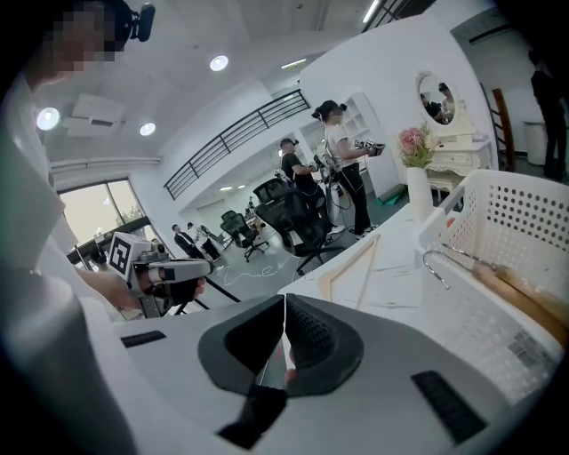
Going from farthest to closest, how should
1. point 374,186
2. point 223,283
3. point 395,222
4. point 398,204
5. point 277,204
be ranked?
point 223,283, point 374,186, point 398,204, point 277,204, point 395,222

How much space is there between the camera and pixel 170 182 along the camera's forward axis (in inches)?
161.81

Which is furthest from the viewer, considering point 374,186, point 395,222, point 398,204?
point 374,186

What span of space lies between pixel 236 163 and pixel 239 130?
112.3 centimetres

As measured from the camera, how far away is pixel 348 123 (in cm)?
212.2

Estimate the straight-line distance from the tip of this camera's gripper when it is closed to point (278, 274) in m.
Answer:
1.923

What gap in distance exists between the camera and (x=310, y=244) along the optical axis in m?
1.299

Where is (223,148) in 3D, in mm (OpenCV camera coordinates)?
(-2054, -2647, 3823)

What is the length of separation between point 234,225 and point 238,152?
2.777m

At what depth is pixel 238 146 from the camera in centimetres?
380.6

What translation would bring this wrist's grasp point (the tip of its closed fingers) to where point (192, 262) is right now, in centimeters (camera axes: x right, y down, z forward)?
(-14.7, 0.3, 8.6)

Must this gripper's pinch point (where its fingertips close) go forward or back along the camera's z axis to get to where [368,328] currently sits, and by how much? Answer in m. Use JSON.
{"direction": "back", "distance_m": 0.052}

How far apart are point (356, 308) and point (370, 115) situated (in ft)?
8.987

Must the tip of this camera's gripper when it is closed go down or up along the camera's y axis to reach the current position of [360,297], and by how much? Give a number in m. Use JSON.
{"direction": "down", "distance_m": 0.124}

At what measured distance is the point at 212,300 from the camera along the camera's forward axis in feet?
7.038

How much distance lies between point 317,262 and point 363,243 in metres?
1.278

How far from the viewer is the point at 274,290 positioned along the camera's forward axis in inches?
65.63

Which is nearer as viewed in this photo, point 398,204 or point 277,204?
point 277,204

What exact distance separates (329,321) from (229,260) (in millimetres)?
3882

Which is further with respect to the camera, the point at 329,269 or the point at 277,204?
the point at 277,204

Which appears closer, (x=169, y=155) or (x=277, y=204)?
(x=277, y=204)

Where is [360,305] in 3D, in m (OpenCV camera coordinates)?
(0.186, 0.190, 0.284)

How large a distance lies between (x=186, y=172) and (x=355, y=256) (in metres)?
5.695

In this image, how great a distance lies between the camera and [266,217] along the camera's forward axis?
4.166ft

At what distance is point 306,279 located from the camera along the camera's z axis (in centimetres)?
47.0

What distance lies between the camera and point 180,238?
324.0 cm

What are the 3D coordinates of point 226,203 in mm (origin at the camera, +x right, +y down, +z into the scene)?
(-2320, -975, 4936)
